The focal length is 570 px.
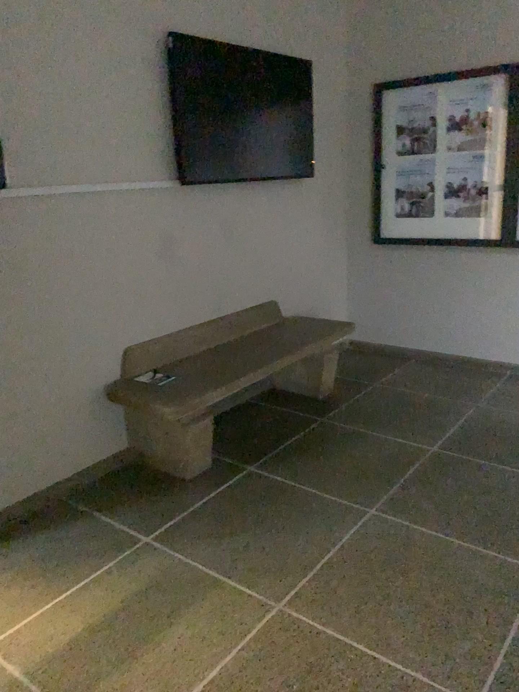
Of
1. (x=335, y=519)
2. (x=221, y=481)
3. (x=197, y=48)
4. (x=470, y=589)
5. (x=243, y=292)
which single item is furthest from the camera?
(x=243, y=292)

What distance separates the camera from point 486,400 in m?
3.56

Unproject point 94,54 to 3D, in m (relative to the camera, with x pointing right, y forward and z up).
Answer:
(-0.74, 2.60, 1.29)

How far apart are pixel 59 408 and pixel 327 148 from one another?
106 inches

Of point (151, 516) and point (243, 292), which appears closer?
point (151, 516)

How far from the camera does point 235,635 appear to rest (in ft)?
6.09

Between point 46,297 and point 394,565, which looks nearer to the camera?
point 394,565

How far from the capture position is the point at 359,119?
4301 mm

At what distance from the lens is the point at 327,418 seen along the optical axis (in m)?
3.45

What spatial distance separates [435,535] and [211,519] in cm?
94

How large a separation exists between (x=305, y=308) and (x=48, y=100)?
2.35m

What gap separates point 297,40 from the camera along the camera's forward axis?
12.4 ft

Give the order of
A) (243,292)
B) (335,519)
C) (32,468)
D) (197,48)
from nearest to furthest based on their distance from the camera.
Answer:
1. (335,519)
2. (32,468)
3. (197,48)
4. (243,292)

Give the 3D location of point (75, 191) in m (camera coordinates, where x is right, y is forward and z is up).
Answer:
(-0.83, 2.62, 0.67)

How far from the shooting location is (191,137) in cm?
306

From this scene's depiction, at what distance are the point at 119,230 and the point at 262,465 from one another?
4.57 ft

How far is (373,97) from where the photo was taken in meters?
4.20

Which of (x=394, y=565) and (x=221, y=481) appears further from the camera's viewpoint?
(x=221, y=481)

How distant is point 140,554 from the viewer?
2287 mm

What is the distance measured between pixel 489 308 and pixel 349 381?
3.62ft

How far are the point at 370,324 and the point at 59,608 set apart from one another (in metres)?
3.29

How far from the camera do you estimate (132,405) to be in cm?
281

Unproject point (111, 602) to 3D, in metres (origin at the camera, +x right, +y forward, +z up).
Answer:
(-0.52, 2.04, -0.94)
